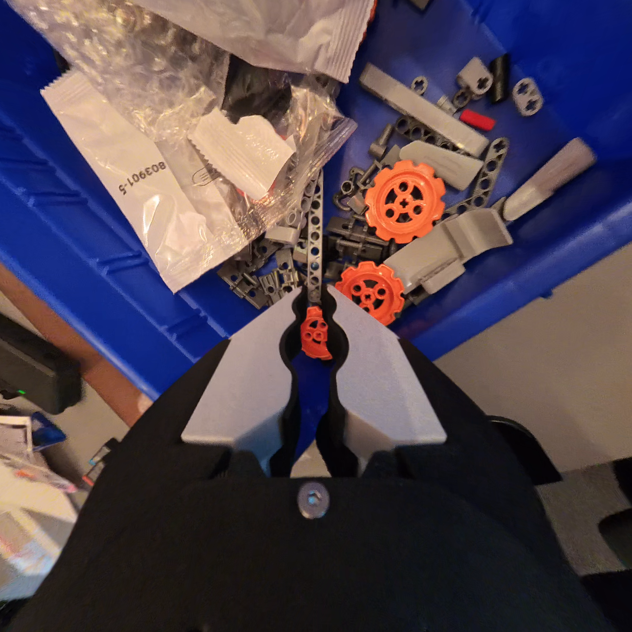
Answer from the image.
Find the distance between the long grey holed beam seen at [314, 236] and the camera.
14.9 centimeters
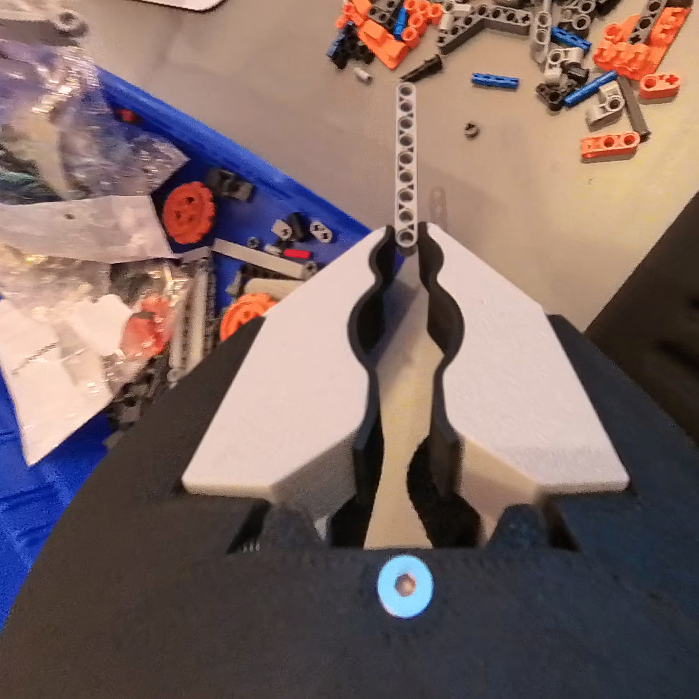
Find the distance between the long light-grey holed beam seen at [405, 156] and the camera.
14.2 centimeters
